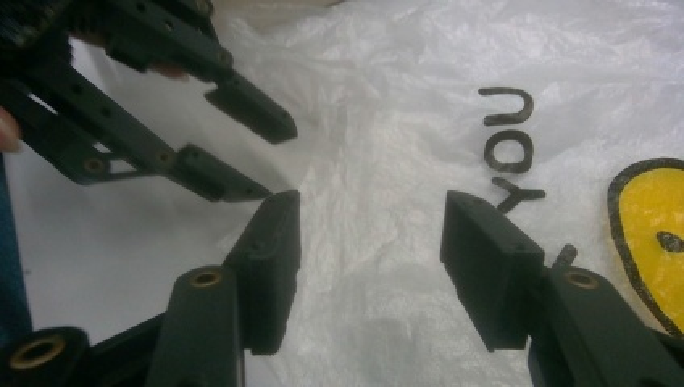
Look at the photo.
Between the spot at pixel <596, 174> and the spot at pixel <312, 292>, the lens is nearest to the spot at pixel <312, 292>.
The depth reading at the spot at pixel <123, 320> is one hundred sixty-two millimetres.
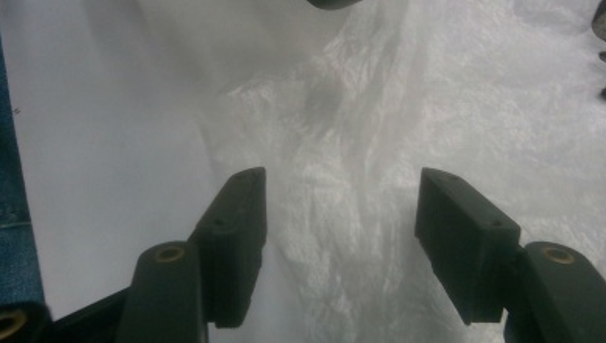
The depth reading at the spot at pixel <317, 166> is one hundred thirty millimetres.
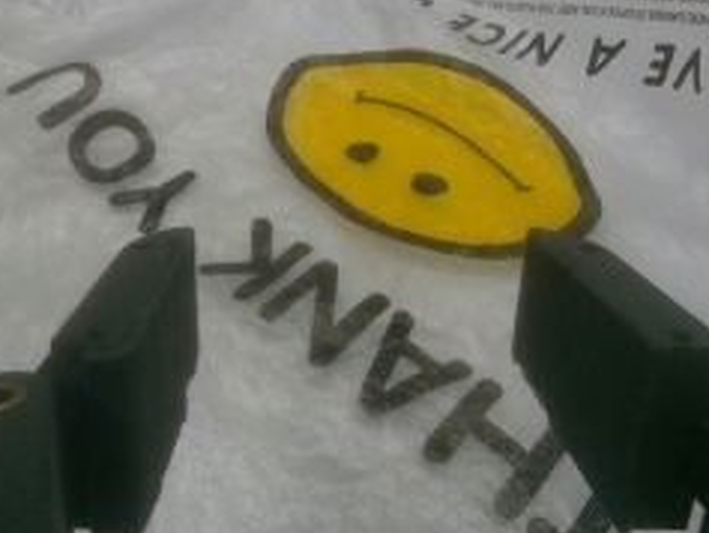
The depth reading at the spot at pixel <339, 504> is one hundred fifty millimetres.
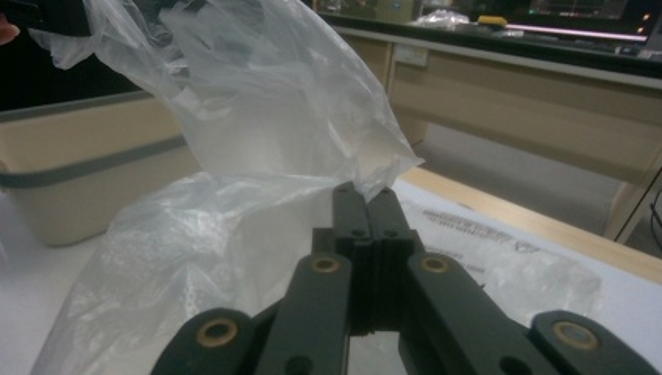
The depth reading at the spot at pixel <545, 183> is two thousand forty-three millimetres.
